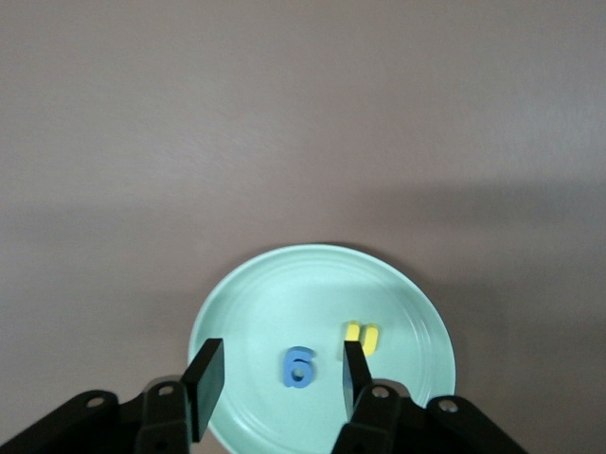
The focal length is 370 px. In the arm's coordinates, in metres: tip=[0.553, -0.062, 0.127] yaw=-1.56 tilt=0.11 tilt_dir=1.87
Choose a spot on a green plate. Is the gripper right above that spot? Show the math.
Green plate: at (295, 295)
Where the gripper would land: (309, 291)
Error right in the image ≈ -0.011 m
Error up in the image ≈ -0.004 m
Image right, in the arm's axes = (cos(yaw), sin(yaw)) = (cos(-1.56), sin(-1.56)) = (0.011, -1.000)
Image up, in the arm's axes = (-sin(yaw), cos(yaw)) = (1.000, 0.011)
Move = error right · image right + error up · image up = -0.011 · (0.011, -1.000) + (-0.004) · (1.000, 0.011) = (-0.004, 0.011) m
Goal = tip + move = (0.553, -0.062) + (-0.004, 0.011) = (0.549, -0.051) m
Distance to move = √((-0.004)² + 0.011²) = 0.012 m
Lined up (within 0.02 m)? 0.012 < 0.02, so yes
